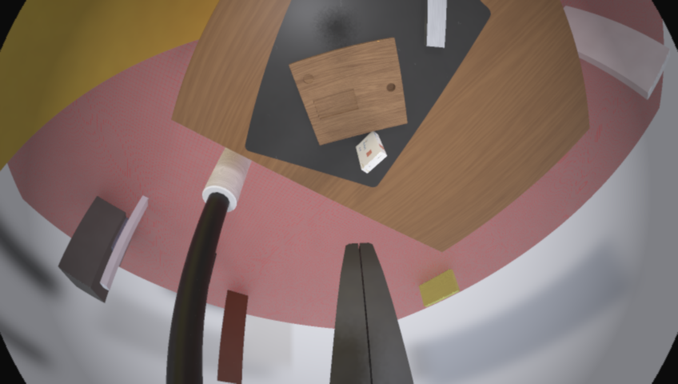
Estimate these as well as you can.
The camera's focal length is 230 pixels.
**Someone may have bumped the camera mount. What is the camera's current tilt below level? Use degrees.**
46

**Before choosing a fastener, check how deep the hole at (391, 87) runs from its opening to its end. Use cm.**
1

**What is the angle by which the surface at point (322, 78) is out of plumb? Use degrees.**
90

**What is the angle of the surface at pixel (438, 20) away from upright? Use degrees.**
90

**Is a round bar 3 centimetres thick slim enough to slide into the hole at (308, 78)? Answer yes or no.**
No

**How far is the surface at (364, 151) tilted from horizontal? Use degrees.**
90

